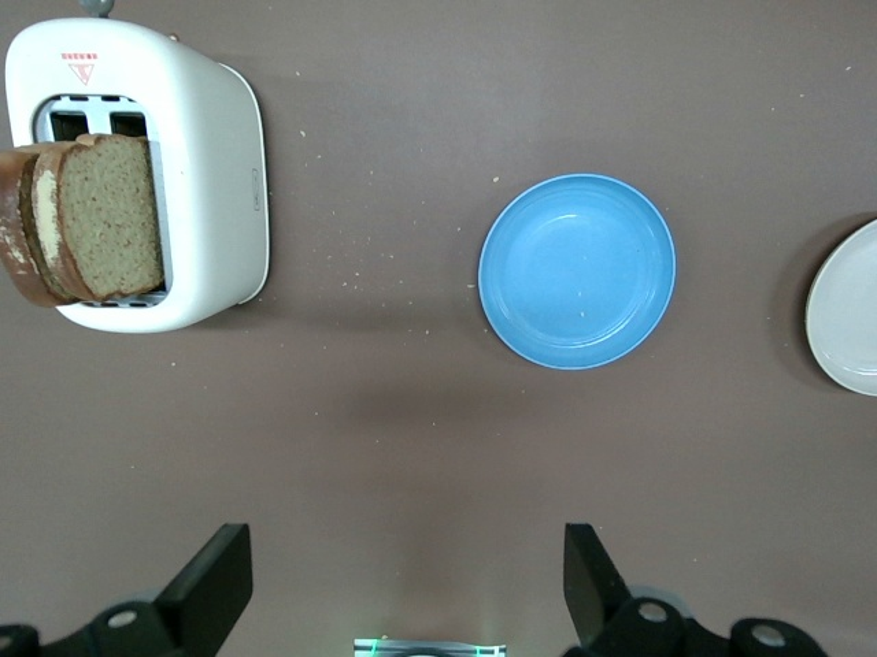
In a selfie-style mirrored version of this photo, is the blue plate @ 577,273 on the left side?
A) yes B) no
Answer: A) yes
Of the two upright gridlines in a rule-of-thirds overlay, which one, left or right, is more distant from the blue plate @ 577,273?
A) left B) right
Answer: A) left
